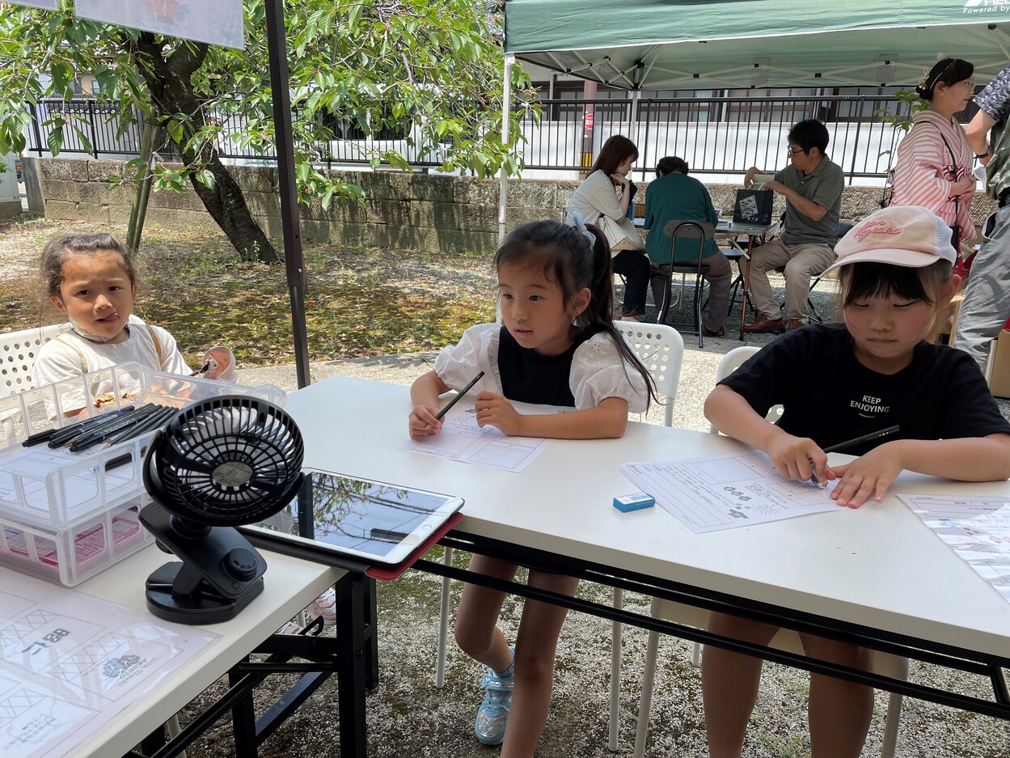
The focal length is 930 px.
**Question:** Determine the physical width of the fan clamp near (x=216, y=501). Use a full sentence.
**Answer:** The width of the fan clamp near (x=216, y=501) is 12.1 centimetres.

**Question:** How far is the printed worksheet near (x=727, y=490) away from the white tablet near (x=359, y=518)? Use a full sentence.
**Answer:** The 3D distance between the printed worksheet near (x=727, y=490) and the white tablet near (x=359, y=518) comes to 43.7 centimetres.

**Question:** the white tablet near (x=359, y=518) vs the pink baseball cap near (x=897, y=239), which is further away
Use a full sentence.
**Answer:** When the white tablet near (x=359, y=518) and the pink baseball cap near (x=897, y=239) are compared by camera distance, the farther is the pink baseball cap.

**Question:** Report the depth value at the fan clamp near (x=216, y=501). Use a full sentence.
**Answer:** The fan clamp near (x=216, y=501) appears at a camera distance of 82.0 centimetres.

